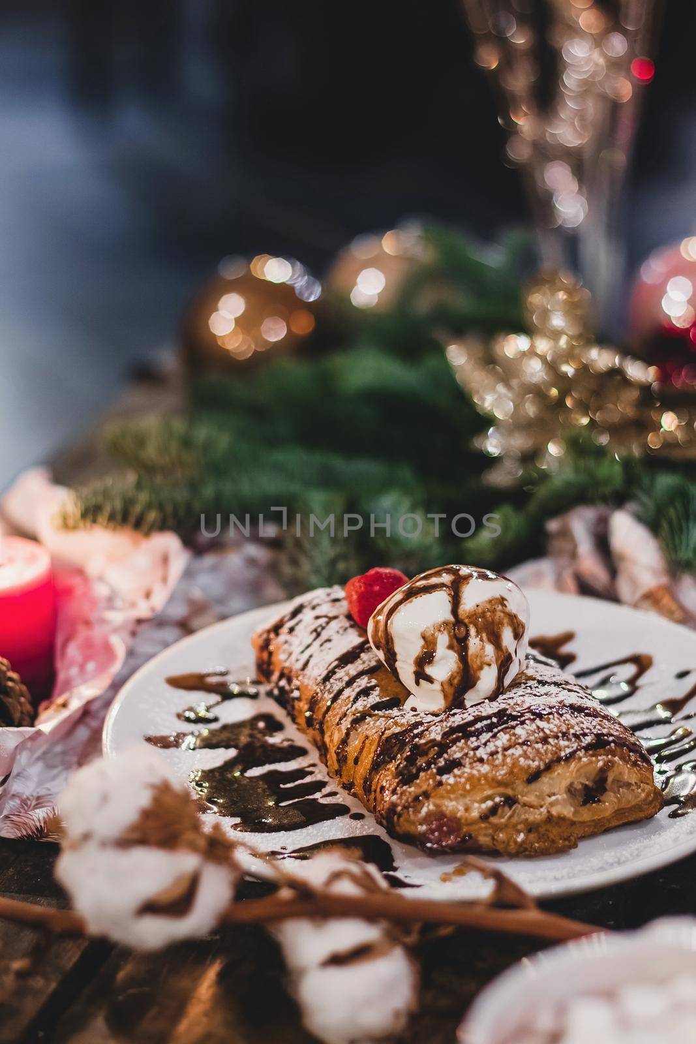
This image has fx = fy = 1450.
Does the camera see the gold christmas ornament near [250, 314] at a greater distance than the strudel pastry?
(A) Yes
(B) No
(A) Yes
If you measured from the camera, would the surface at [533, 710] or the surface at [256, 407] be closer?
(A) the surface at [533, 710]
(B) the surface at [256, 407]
(A) the surface at [533, 710]
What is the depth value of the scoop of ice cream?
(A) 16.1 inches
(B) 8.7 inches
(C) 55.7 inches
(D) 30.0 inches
(A) 16.1 inches
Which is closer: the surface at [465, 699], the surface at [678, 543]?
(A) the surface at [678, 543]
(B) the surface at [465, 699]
(B) the surface at [465, 699]
